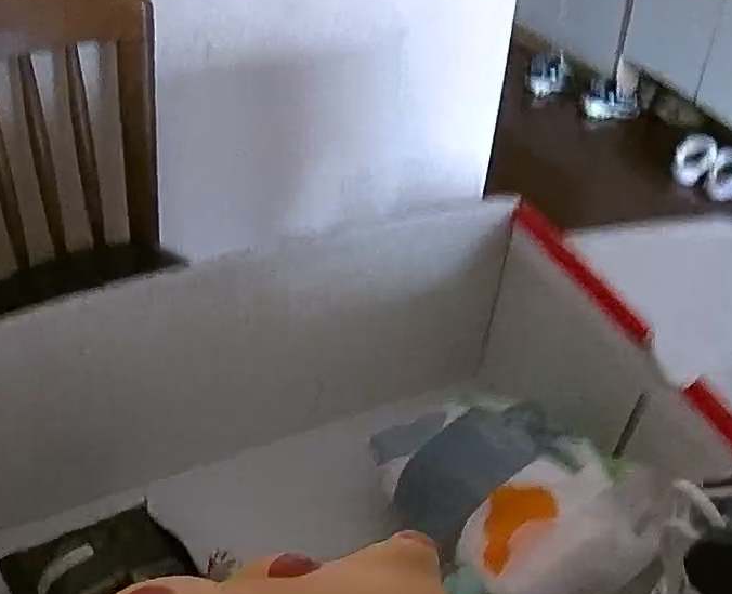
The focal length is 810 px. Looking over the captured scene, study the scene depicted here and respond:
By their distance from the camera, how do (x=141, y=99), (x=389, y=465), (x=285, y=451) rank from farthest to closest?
(x=141, y=99)
(x=285, y=451)
(x=389, y=465)

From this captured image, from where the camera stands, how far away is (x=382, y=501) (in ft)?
1.16

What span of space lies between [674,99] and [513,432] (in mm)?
2467

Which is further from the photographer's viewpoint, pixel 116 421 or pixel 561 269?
pixel 561 269

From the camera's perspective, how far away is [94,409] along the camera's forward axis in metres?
0.30

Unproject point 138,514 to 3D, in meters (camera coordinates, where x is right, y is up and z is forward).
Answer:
(-0.092, -0.087, 0.310)

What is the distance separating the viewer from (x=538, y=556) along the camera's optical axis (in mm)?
265

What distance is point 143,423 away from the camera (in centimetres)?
32.3

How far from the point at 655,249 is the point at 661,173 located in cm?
192.5

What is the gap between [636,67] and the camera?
2.51m

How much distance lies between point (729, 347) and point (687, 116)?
7.286 feet

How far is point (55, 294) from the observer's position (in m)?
0.95

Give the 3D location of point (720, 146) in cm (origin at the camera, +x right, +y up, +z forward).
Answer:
(111.3, 50.6, 235.5)

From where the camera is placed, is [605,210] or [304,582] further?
[605,210]

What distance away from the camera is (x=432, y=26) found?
1.18m

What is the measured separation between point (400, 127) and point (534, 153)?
1.16 meters

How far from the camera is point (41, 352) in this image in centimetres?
27.7
